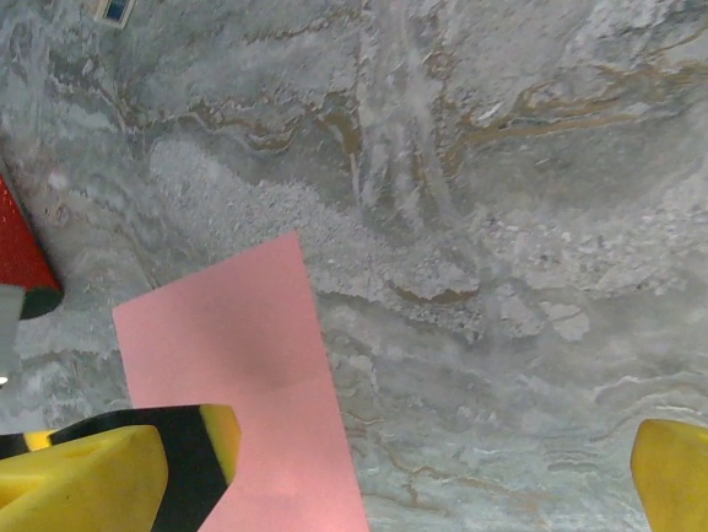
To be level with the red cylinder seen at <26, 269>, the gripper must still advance 26.2 centimeters.
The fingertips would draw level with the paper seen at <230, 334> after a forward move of 15.3 centimeters.
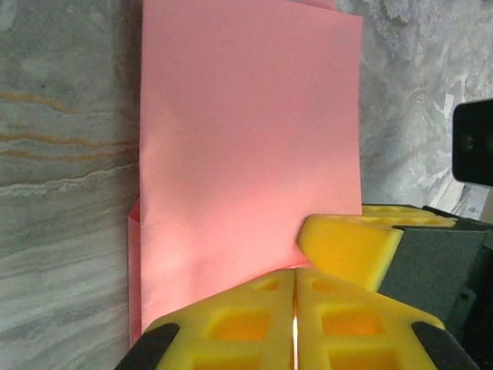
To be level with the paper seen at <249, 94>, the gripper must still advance 3.7 centimeters.
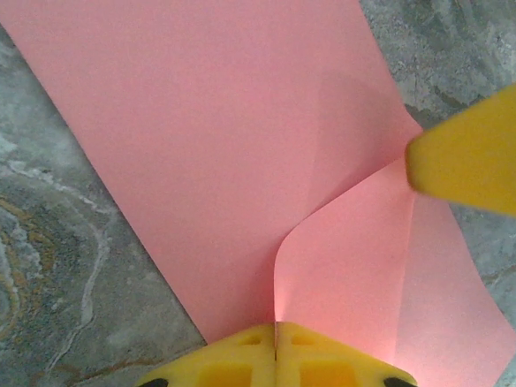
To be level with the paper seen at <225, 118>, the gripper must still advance 2.5 centimeters.
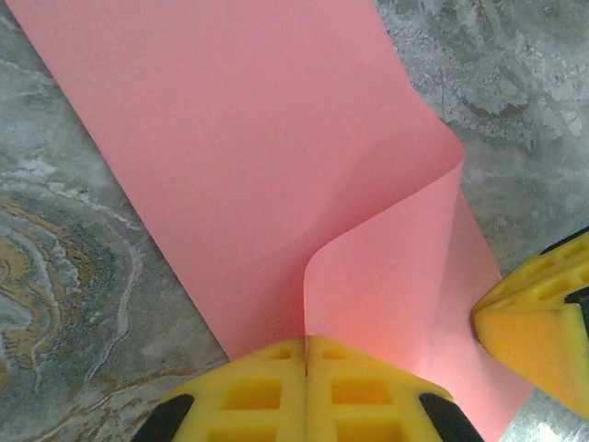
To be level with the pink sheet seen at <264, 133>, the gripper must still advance 3.2 centimeters.
